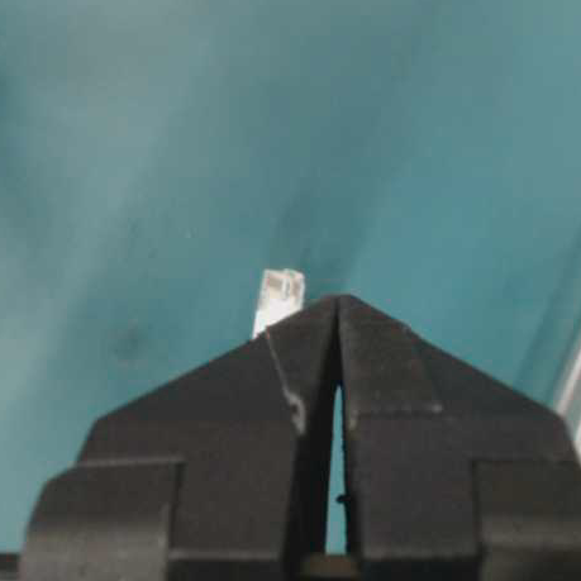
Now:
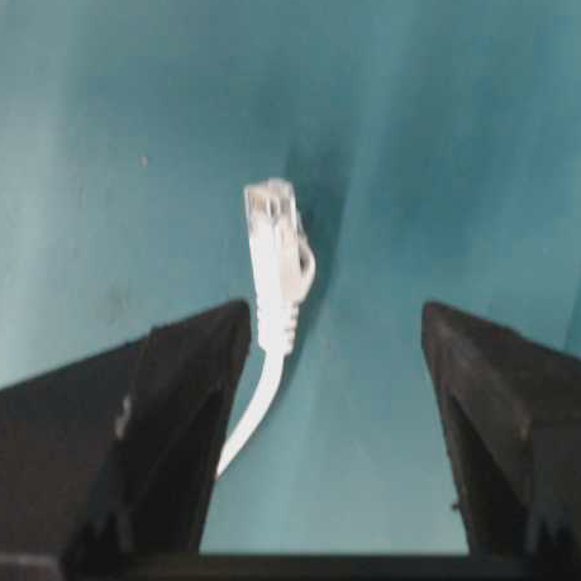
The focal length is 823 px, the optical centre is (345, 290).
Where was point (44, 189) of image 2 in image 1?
[122, 239]
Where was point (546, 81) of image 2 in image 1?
[519, 260]
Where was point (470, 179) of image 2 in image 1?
[450, 316]
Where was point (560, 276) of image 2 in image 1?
hidden
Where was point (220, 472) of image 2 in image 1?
hidden
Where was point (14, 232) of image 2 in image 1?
[86, 266]
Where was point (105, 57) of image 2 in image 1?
[200, 156]
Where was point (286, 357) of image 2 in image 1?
hidden
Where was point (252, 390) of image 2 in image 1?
hidden
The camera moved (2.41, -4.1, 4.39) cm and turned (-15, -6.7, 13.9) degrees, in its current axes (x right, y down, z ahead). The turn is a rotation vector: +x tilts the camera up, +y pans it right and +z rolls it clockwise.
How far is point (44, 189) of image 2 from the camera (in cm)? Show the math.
In image 1: (122, 239)
Lens distortion: small
Without the rotation = (122, 239) rotated by (15, 6.7, -13.9) degrees = (183, 66)
Parallax in x = 183 - 44 = 139 px
Pixels from centre = 183 - 345 = -162 px
Depth = (focal length * move right - pixels from centre * move ahead) / parallax = (823 * 2.41 - (-162) * 4.39) / 139 = (1983.43 - (-711.18)) / 139 = 2694.61 / 139 = 19.4 cm
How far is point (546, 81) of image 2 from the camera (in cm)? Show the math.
In image 1: (519, 260)
Lens distortion: small
Without the rotation = (519, 260) rotated by (15, 6.7, -13.9) degrees = (593, -24)
Parallax in y = -24 - 81 = -105 px
Pixels from centre = -24 - 290 = -314 px
Depth = (focal length * move down - pixels from centre * move ahead) / parallax = (823 * (-4.1) - (-314) * 4.39) / (-105) = (-3374.3 - (-1378.46)) / (-105) = -1995.84 / (-105) = 19.0 cm
